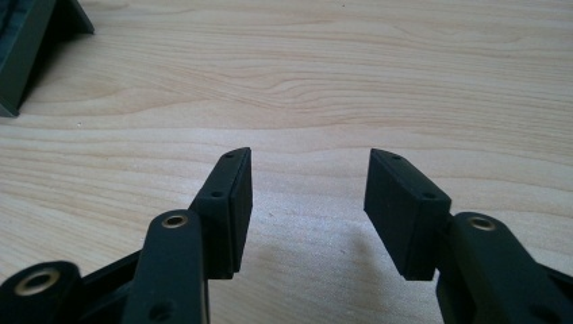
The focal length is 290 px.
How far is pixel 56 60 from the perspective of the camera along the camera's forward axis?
210mm

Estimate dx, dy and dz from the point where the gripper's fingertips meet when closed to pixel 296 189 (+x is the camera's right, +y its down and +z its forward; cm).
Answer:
(-0.4, 0.4, 2.2)

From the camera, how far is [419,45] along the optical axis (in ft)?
0.616

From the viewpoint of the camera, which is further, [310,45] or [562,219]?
[310,45]

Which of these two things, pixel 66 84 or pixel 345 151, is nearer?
pixel 345 151

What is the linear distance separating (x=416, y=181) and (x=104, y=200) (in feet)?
0.446

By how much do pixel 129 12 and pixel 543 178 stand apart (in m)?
0.301

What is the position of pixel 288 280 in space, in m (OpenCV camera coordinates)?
(0.001, 0.045, 0.112)

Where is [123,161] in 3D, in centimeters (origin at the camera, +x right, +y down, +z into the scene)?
(-8.4, -0.1, 15.1)

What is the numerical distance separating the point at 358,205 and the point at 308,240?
1.06 inches

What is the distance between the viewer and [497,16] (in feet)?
0.654

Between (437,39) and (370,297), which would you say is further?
(437,39)

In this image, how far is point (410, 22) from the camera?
0.204 m

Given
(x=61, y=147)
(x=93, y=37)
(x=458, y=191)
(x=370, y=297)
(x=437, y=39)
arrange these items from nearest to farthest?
(x=370, y=297)
(x=458, y=191)
(x=61, y=147)
(x=437, y=39)
(x=93, y=37)

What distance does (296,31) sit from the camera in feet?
0.679

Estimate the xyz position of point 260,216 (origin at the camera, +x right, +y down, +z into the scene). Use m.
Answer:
(-0.011, 0.023, 0.128)

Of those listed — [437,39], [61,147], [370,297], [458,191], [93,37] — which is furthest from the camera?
[93,37]

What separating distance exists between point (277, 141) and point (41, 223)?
0.117m

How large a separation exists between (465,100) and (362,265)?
0.358 ft

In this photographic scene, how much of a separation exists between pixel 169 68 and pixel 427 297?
192 millimetres

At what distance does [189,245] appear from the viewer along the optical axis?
0.198 feet

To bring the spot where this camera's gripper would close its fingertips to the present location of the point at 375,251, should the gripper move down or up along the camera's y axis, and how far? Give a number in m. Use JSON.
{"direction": "down", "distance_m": 0.027}

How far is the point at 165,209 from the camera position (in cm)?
13.3

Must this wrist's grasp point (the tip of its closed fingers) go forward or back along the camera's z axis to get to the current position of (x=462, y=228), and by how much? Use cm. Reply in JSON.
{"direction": "back", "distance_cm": 4.7}

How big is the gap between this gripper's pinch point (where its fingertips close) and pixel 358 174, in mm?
35

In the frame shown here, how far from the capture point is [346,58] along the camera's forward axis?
0.608 feet

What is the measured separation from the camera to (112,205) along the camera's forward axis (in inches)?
5.37
